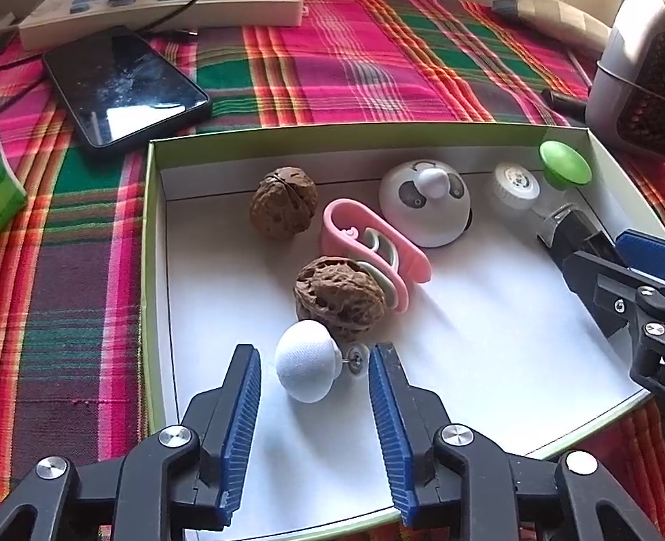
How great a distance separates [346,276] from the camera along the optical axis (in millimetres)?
134

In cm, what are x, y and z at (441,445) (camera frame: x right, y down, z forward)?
(2.2, 3.6, 7.8)

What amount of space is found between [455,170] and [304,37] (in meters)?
0.190

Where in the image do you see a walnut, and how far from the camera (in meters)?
(339,295), 0.132 meters

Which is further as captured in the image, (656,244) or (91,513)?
(656,244)

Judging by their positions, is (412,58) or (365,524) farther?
(412,58)

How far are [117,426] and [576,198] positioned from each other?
0.259 metres

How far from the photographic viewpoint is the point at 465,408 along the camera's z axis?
14.1cm

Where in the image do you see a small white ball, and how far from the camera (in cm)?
(308,360), 12.1 cm

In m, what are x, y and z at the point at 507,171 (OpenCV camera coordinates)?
(0.088, -0.048, 0.193)

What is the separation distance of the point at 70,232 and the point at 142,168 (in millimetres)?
48

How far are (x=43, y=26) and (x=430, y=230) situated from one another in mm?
343

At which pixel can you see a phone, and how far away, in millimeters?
(124, 94), 208 millimeters

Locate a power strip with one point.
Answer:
(165, 9)

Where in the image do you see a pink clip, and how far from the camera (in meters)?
(369, 243), 0.163 meters

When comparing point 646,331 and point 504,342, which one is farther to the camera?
point 504,342

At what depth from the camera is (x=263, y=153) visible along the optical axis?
0.170m

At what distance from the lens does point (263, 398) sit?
13.4 cm

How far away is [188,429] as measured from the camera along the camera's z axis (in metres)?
0.080

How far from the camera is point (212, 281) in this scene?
157 mm

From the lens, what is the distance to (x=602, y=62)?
23.4 cm

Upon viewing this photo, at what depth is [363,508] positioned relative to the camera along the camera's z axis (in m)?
0.118
